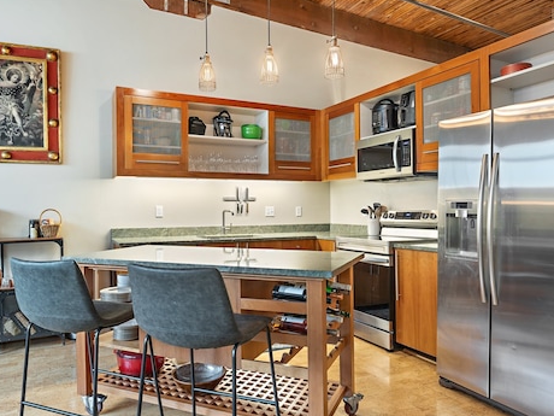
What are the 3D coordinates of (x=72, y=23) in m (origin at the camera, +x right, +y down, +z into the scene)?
(-1.96, -1.77, 3.99)

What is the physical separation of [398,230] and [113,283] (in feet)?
8.89

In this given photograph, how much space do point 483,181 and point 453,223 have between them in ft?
1.24

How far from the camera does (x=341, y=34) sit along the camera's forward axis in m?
5.28

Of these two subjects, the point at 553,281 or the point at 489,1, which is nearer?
the point at 553,281

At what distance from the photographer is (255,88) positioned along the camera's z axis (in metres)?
4.85

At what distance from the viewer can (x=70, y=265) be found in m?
1.84

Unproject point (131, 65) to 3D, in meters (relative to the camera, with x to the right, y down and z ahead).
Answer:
(-1.48, -1.45, 4.25)

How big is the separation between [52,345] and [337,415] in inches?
103

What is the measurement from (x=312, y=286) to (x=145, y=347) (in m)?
0.81

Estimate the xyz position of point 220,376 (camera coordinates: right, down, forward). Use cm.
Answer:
(-32, 96, 247)

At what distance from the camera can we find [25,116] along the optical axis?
3.84 meters

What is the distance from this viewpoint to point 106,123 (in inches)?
163

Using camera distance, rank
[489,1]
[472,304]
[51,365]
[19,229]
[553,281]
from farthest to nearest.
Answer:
[489,1] → [19,229] → [51,365] → [472,304] → [553,281]

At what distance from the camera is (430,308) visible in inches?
126

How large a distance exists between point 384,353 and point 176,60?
349 cm

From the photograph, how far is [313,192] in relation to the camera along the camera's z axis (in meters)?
5.27

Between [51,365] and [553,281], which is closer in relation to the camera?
[553,281]

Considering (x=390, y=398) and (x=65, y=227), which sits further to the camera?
(x=65, y=227)

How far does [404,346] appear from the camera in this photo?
3.59 meters

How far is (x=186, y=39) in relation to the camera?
4.48m

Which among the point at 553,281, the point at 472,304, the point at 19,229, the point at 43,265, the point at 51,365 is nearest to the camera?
the point at 43,265

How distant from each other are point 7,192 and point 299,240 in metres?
2.78
